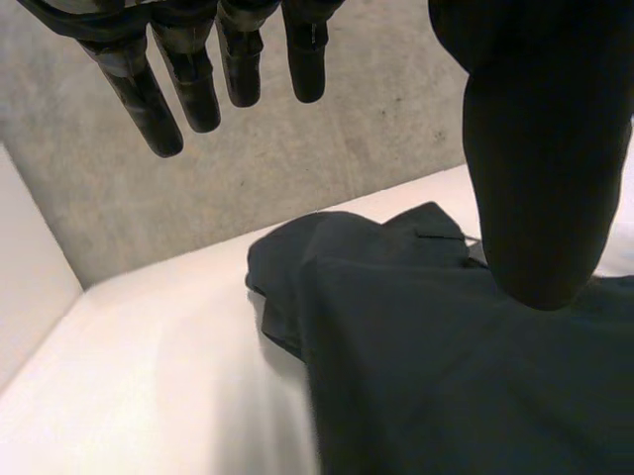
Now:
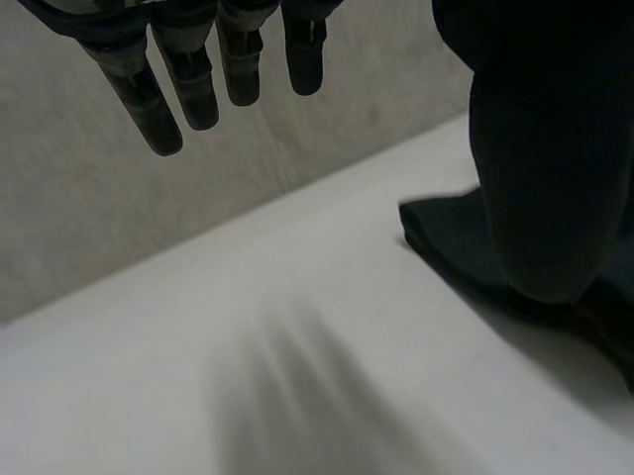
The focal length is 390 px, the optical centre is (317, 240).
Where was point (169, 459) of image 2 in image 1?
[254, 394]
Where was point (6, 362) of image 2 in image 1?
[121, 307]
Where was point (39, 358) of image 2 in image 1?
[147, 308]
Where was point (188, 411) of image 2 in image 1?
[267, 365]
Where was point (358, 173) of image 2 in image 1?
[418, 189]
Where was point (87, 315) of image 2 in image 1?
[181, 280]
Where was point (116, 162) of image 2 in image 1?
[214, 157]
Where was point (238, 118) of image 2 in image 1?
[319, 129]
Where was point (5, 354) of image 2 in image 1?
[119, 301]
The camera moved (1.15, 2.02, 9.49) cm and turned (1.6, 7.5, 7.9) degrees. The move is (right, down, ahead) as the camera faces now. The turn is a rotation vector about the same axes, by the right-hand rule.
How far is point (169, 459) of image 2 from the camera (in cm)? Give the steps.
Match in image 1: (254, 394)
Lens distortion: small
Without the rotation = (254, 394) rotated by (-1.6, -7.5, -7.9) degrees = (223, 422)
Shift in x = 223 − 169 = 54 px
Pixels from centre = 223 − 317 = -94 px
Depth = (focal length × move right − pixels from centre × move ahead) / shift = (390 × 1.15 − (-94) × 9.49) / 54 = (448.5 − (-892.06)) / 54 = 1340.56 / 54 = 24.8 cm
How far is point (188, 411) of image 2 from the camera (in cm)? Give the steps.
Match in image 1: (267, 365)
Lens distortion: small
Without the rotation = (267, 365) rotated by (-1.6, -7.5, -7.9) degrees = (233, 390)
Shift in x = 233 − 188 = 45 px
Pixels from centre = 233 − 317 = -84 px
Depth = (focal length × move right − pixels from centre × move ahead) / shift = (390 × 1.15 − (-84) × 9.49) / 45 = (448.5 − (-797.16)) / 45 = 1245.66 / 45 = 27.7 cm
